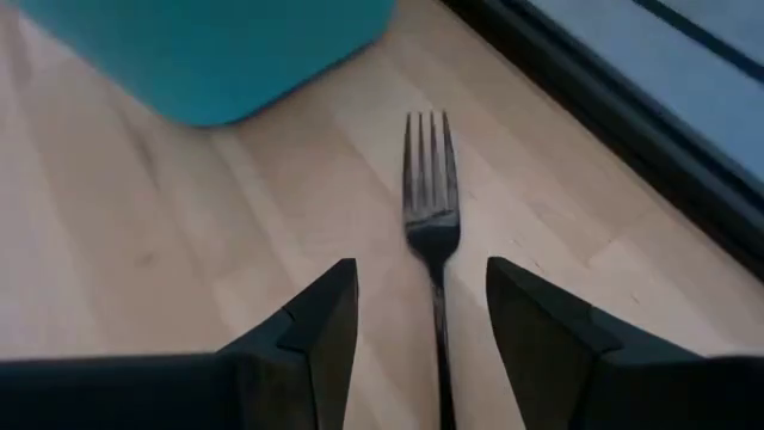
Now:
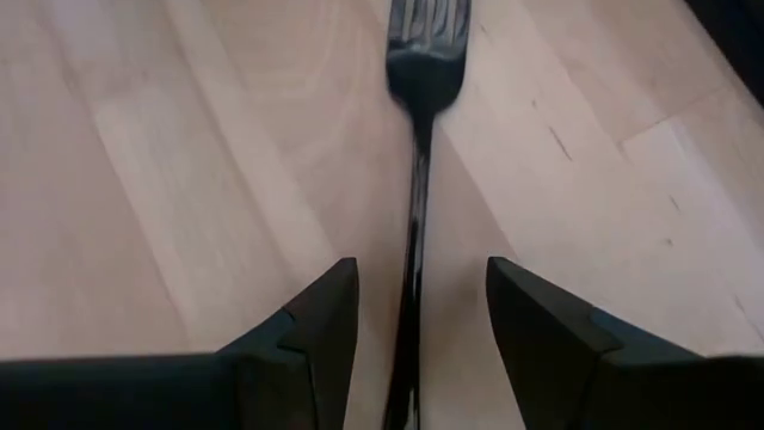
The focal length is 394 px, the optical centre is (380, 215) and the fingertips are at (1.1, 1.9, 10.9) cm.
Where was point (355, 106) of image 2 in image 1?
[388, 264]
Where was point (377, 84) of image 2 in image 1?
[401, 245]
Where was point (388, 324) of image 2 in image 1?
[430, 411]
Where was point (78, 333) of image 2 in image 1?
out of view
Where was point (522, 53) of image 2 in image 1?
[501, 207]
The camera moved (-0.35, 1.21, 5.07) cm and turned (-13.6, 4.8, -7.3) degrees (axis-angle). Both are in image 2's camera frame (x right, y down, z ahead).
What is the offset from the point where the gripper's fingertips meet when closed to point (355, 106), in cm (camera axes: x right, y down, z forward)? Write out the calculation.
Match in image 1: (388, 264)
Lens distortion: small
Corrected for the turn = (388, 264) rotated by (13.6, -4.8, 7.3) degrees = (355, 169)
Parallax in y = 169 - 106 = 63 px
Pixels from centre = 169 - 215 = -46 px
Depth = (focal length * move down - pixels from centre * move ahead) / parallax = (394 * 1.21 - (-46) * 5.07) / 63 = (476.74 - (-233.22)) / 63 = 709.96 / 63 = 11.3 cm
Right of the camera = (x - centre x) * depth / focal length = (355 - 380) * 11.3 / 394 = -0.7 cm
Down from the camera = (y - centre y) * depth / focal length = (106 - 215) * 11.3 / 394 = -3.1 cm
Offset = (right, down, depth) - fingertips = (-0.7, -3.1, 11.3) - (1.1, 1.9, 10.9) = (-1.8, -5.0, 0.4) cm
Between the fingers? no
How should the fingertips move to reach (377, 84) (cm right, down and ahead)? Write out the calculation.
Match in image 1: (401, 245)
Lens distortion: small
Corrected for the turn = (401, 245) rotated by (13.6, -4.8, 7.3) degrees = (370, 151)
Parallax in y = 151 - 84 = 67 px
Pixels from centre = 151 - 215 = -64 px
Depth = (focal length * move down - pixels from centre * move ahead) / parallax = (394 * 1.21 - (-64) * 5.07) / 67 = (476.74 - (-324.48)) / 67 = 801.22 / 67 = 12.0 cm
Right of the camera = (x - centre x) * depth / focal length = (377 - 380) * 12.0 / 394 = -0.1 cm
Down from the camera = (y - centre y) * depth / focal length = (84 - 215) * 12.0 / 394 = -4.0 cm
Offset = (right, down, depth) - fingertips = (-0.1, -4.0, 12.0) - (1.1, 1.9, 10.9) = (-1.2, -5.9, 1.1) cm
Between the fingers? no
